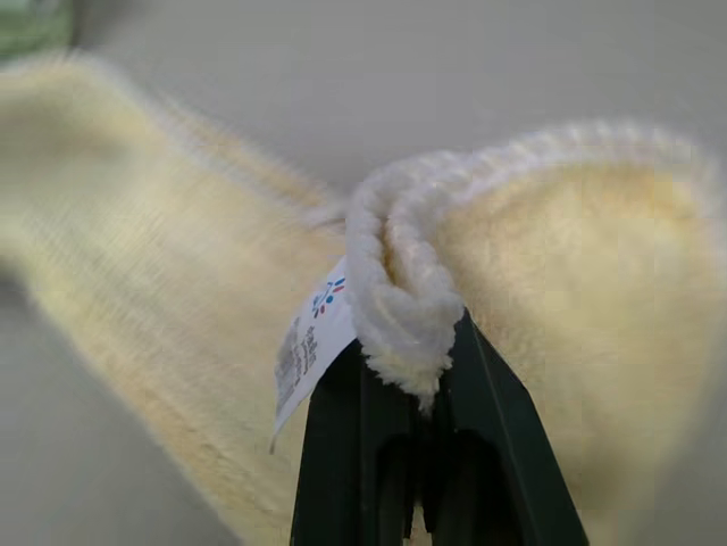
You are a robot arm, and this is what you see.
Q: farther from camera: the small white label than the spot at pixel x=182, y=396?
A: No.
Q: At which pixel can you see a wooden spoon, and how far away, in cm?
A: I can't spot any wooden spoon.
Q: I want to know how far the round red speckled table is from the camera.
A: This photo doesn't show any round red speckled table.
